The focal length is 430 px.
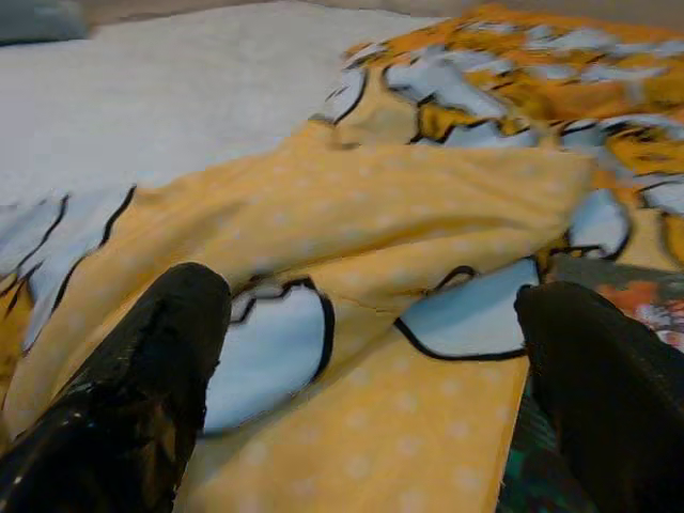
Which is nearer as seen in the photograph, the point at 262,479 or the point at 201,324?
the point at 201,324

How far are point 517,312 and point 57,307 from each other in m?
0.310

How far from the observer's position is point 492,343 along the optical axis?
0.258 meters

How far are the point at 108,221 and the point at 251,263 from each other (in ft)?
0.568

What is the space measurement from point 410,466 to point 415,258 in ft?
0.372

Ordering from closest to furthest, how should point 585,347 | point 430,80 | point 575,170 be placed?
point 585,347, point 575,170, point 430,80

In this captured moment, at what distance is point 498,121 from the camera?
1.366 feet

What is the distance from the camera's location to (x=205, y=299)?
3.57 inches

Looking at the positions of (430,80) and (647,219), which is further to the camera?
(430,80)

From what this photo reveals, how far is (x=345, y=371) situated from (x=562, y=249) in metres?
0.193

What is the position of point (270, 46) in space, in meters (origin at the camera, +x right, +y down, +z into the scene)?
(-0.150, -0.436, 0.904)

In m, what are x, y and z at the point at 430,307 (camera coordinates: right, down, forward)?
(0.056, 0.034, 0.275)

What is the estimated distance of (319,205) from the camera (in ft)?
0.883

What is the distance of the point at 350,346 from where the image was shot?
239 millimetres

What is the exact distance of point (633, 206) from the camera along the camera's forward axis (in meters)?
0.359

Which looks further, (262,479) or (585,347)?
(262,479)

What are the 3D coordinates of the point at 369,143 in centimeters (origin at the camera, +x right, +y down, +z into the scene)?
(2.4, -9.8, 38.3)

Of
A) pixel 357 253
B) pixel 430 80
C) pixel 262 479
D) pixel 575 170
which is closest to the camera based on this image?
pixel 262 479

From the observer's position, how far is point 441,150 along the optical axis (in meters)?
0.357

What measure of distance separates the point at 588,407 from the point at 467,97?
1.425ft

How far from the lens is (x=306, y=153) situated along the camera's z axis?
353mm

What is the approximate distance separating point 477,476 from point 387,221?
0.479 feet

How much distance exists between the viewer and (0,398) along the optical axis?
287 millimetres
